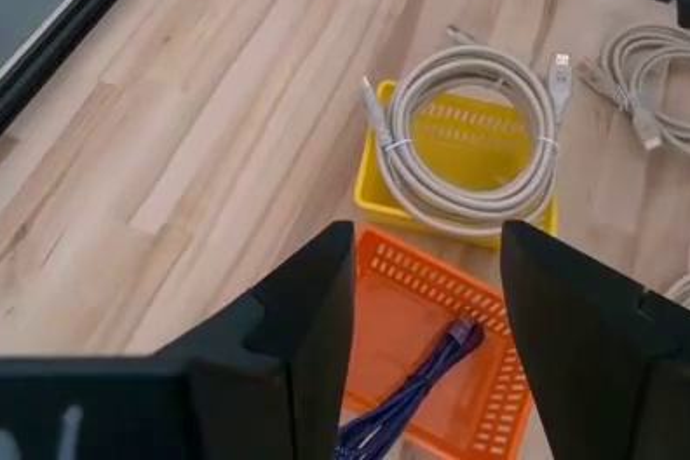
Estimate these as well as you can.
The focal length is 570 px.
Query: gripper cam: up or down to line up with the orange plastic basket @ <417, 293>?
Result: down
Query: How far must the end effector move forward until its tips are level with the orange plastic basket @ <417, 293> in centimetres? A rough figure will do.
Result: 27 centimetres
